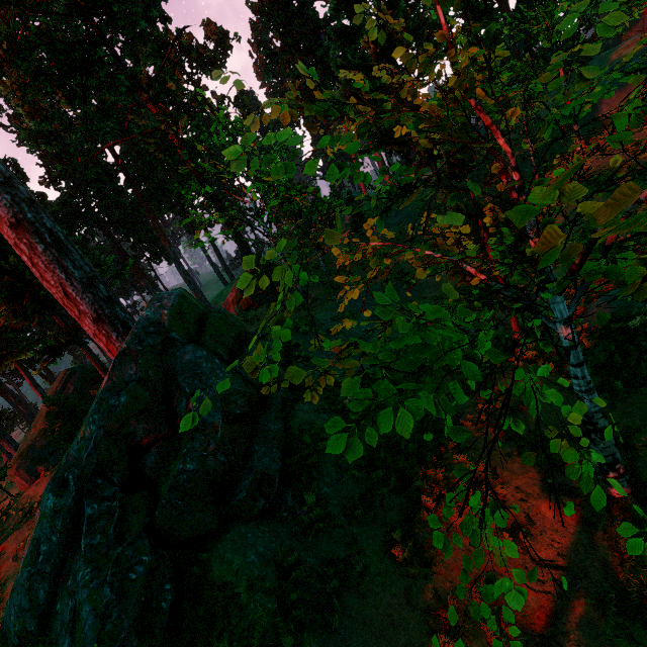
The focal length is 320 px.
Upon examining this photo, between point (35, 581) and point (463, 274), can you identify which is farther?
point (463, 274)

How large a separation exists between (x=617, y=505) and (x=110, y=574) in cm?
811

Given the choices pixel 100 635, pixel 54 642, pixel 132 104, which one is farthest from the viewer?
pixel 132 104

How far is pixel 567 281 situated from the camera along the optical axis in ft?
9.68

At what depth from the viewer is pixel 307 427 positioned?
8.32 metres

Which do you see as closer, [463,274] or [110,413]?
[110,413]

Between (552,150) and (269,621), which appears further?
(552,150)

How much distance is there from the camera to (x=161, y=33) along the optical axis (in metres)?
33.4

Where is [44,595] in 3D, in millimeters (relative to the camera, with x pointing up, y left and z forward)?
(-5343, 5462, 6344)

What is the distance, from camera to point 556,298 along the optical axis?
3.88 m

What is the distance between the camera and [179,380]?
26.6 ft

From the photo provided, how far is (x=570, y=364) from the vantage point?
13.9ft

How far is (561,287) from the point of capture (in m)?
2.98

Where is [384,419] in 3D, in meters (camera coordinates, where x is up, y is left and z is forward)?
(-0.61, -0.39, 2.07)

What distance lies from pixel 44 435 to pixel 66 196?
31859 mm

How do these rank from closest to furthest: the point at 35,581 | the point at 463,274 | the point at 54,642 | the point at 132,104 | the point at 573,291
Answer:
the point at 54,642 → the point at 35,581 → the point at 463,274 → the point at 573,291 → the point at 132,104

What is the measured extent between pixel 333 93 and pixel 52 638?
922 cm

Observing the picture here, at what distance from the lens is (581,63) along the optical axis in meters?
38.3

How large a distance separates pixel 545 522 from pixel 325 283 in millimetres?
20821

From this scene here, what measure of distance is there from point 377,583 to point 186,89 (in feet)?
156

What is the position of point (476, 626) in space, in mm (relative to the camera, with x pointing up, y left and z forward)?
(-4292, -2171, 4586)

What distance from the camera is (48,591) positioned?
20.8 ft

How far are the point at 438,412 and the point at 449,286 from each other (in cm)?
85
